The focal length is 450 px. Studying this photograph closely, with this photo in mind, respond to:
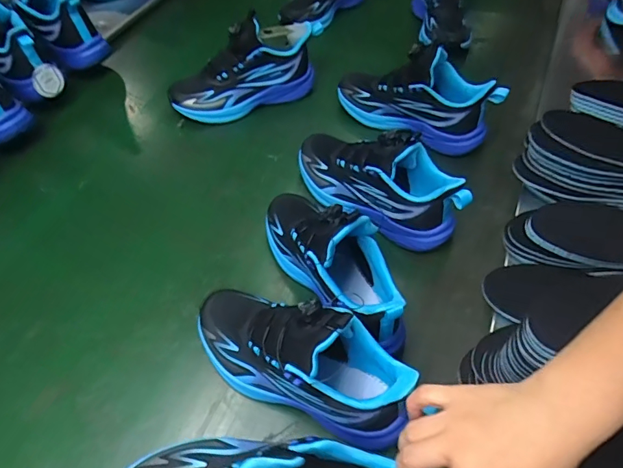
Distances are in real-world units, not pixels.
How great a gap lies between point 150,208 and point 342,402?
1.262 feet

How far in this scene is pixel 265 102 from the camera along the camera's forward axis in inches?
29.23

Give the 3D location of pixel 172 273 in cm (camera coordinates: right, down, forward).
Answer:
(-17.6, 5.0, 56.4)

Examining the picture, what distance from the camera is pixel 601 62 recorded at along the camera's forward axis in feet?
3.117

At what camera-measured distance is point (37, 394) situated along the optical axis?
1.562ft

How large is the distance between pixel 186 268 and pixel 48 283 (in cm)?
16.3

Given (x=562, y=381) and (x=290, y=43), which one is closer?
(x=562, y=381)

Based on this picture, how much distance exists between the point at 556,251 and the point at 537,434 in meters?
0.304

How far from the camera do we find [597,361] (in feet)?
0.884

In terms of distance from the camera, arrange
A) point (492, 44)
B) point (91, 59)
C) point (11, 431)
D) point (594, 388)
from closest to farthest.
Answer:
point (594, 388), point (11, 431), point (91, 59), point (492, 44)

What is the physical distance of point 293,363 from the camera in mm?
392

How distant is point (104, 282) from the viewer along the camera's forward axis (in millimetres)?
548

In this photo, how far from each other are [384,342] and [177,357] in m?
0.228

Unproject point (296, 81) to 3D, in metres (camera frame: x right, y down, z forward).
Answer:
(-0.024, -0.252, 0.741)

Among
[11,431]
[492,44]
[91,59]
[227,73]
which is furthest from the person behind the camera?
[492,44]

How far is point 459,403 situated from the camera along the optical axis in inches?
11.96

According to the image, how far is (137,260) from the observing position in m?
0.571

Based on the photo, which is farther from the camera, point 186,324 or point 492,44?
point 492,44

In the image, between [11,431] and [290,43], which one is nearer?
[11,431]

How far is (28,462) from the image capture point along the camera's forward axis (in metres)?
0.439

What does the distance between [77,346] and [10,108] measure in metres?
0.392

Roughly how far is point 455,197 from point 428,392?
0.806ft

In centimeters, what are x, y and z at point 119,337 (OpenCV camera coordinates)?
(-22.0, 11.8, 51.2)
